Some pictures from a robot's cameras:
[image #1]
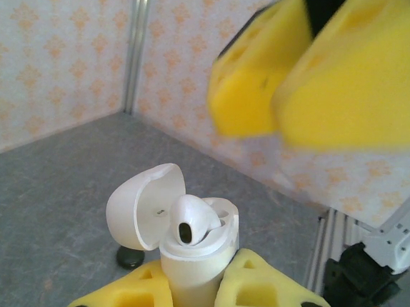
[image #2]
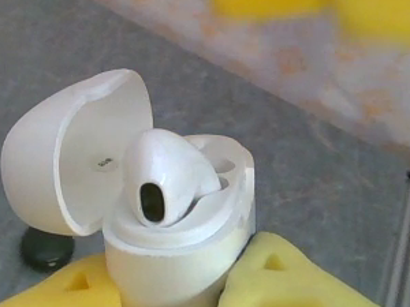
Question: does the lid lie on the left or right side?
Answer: Left.

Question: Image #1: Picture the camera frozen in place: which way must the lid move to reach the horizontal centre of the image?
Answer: Right.

